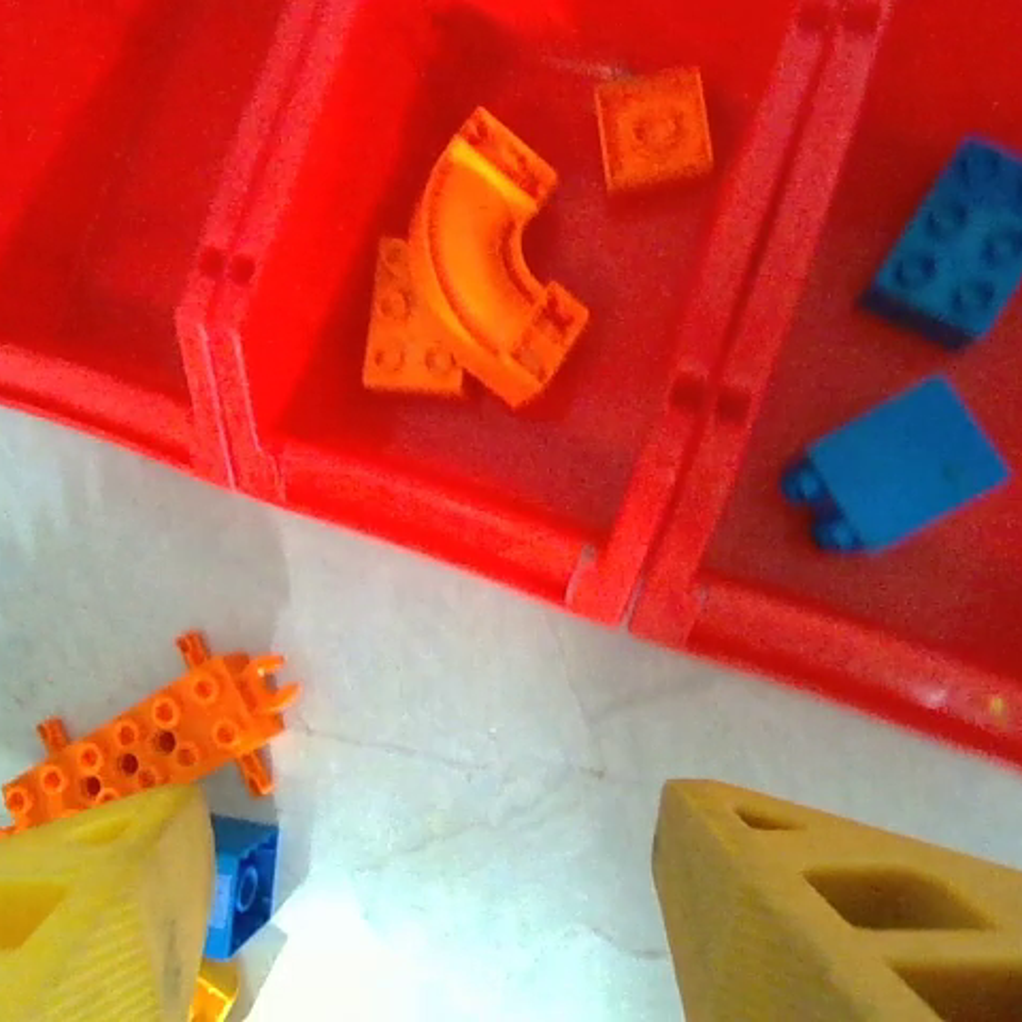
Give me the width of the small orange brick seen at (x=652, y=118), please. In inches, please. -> 1.2
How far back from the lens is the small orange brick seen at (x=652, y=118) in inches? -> 10.0
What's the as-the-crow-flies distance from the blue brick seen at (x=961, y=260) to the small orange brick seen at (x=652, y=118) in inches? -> 3.8
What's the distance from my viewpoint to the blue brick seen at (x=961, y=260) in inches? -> 8.7
